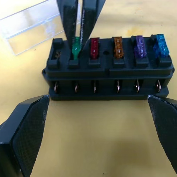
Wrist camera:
In this photo, of point 151,22 and the black fuse box at pixel 108,75, the one closer to the camera is the black fuse box at pixel 108,75.
Out of point 114,168 and point 32,93, closest to the camera is point 114,168.
Looking through the camera, point 123,31 is about 18 cm away.
Straight-line distance, point 170,158 to the black fuse box at pixel 108,75: 6 cm.
Of point 130,29 and point 170,158, nearest the camera position is point 170,158.
Measured point to point, point 123,31 and point 32,93 are 13 cm apart.
